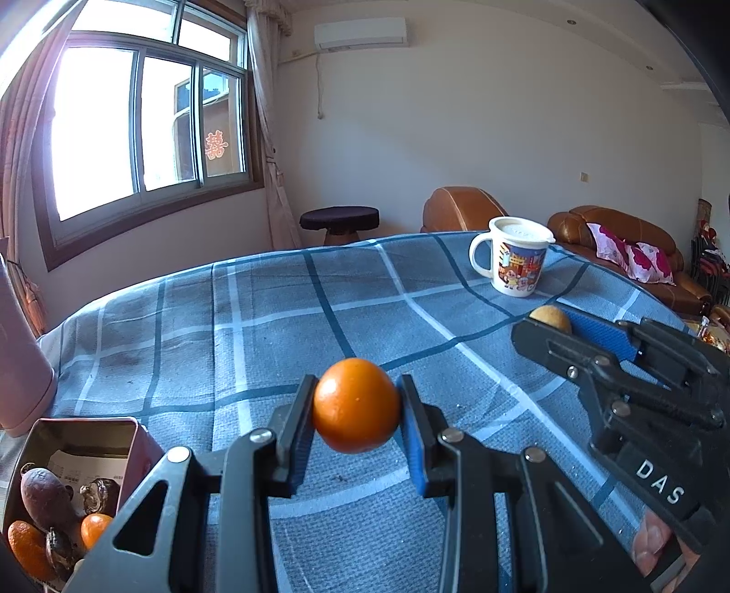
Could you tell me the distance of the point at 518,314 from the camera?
317 mm

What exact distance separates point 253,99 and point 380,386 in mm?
2470

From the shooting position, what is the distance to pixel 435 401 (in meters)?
0.207

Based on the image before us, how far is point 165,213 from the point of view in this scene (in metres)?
1.121

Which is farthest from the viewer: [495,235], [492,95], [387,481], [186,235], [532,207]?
[532,207]

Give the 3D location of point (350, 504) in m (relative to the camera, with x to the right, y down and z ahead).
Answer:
(-0.004, 0.114, 0.137)

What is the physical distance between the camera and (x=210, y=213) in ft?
4.907

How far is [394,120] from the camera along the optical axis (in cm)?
193.3

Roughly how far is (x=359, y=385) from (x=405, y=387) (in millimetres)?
21

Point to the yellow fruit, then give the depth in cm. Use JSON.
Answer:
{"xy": [550, 317], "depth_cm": 11.0}

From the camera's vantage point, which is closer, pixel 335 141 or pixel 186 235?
pixel 186 235

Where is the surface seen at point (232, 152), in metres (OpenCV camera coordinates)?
(-0.987, -1.273, 1.801)

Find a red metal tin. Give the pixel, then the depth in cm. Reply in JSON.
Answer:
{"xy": [137, 440], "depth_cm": 11.6}

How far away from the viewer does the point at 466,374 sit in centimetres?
22.9

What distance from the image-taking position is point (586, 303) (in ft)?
0.964

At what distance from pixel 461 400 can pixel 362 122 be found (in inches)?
96.52

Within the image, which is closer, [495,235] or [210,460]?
[210,460]

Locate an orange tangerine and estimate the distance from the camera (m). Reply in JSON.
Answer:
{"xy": [355, 404], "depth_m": 0.092}

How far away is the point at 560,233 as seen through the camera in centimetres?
183.0

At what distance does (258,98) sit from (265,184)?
766 millimetres
